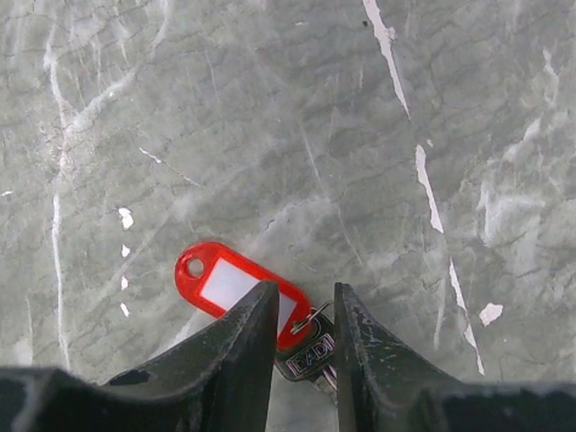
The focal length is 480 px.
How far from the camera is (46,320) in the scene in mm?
163

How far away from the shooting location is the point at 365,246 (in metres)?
0.16

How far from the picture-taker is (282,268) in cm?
16.1

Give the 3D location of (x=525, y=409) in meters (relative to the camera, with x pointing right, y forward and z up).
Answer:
(0.017, 0.032, -0.014)

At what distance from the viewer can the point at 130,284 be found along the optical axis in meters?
0.16

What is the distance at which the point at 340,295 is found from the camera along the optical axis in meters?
0.14

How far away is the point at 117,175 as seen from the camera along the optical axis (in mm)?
163

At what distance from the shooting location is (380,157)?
0.16 m

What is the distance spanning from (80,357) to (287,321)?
0.231 feet

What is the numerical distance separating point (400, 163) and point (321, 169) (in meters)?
0.03

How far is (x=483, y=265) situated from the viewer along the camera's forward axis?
0.525ft

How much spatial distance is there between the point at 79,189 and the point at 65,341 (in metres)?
0.05

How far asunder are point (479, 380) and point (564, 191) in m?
0.07

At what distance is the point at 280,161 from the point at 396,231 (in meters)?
0.05

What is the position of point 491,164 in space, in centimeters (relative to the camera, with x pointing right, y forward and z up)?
(7.0, 16.0, 1.8)

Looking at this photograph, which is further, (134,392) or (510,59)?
(510,59)

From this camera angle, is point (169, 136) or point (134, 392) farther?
point (169, 136)

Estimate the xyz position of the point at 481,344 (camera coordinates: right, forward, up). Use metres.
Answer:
(0.068, 0.160, -0.045)

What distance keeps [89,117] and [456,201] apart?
12.6cm

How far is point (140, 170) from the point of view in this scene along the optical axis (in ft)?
0.53

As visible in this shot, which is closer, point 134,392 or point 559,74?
point 134,392
